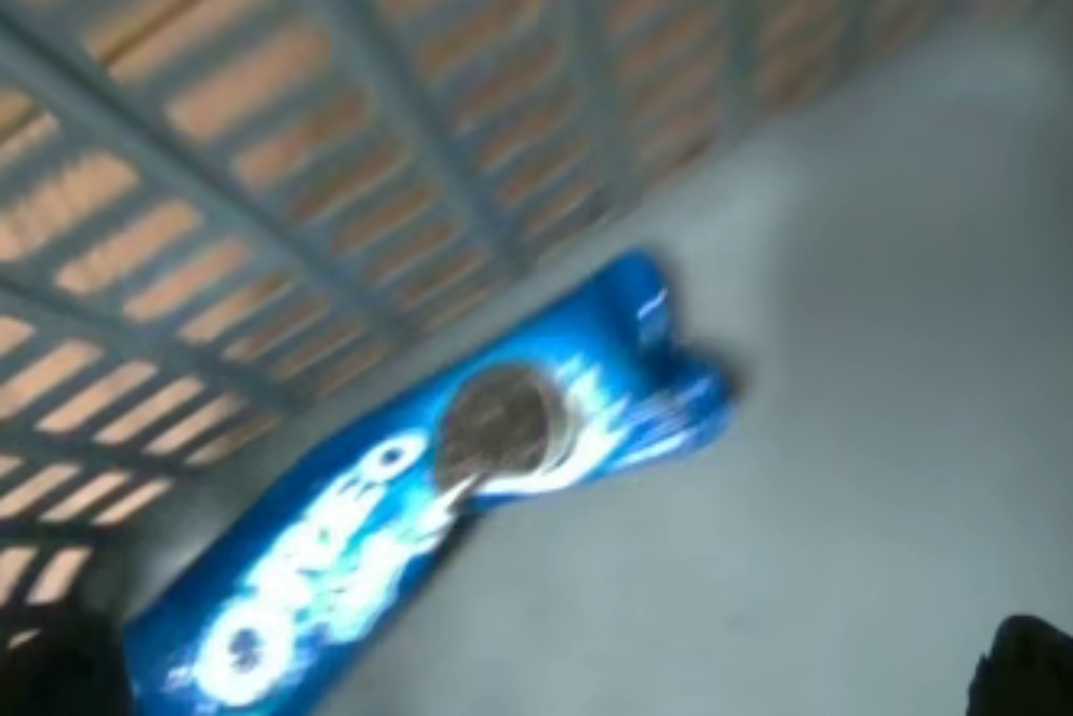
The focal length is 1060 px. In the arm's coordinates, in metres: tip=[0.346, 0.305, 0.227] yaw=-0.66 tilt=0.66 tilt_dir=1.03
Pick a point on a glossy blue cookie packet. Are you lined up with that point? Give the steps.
Glossy blue cookie packet: pixel (254, 633)
Spot straight below the gripper: (612, 568)
Gap right in the image ≈ -0.097 m
Gap up in the image ≈ -0.017 m
Image right, in the arm's axes = (cos(yaw), sin(yaw)) = (cos(-0.66), sin(-0.66)) = (0.790, -0.613)
Image up, in the arm's axes = (-sin(yaw), cos(yaw)) = (0.613, 0.790)
Move = gap right · image right + gap up · image up = -0.097 · (0.790, -0.613) + (-0.017) · (0.613, 0.790) = (-0.087, 0.046) m
Goal = tip + move = (0.346, 0.305) + (-0.087, 0.046) = (0.259, 0.351) m
Length of the move = √((-0.087)² + 0.046²) = 0.098 m
Lined up (within 0.02 m)? 0.098 ≥ 0.02, so no
